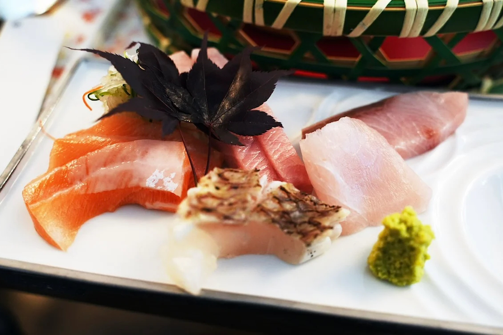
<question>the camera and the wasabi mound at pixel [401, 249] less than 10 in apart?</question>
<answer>yes</answer>
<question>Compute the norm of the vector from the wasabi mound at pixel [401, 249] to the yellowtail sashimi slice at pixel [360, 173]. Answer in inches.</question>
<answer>1.5 in</answer>
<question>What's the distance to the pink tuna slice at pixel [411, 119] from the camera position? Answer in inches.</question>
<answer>10.3 in</answer>
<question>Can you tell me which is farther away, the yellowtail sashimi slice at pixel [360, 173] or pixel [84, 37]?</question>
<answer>pixel [84, 37]</answer>
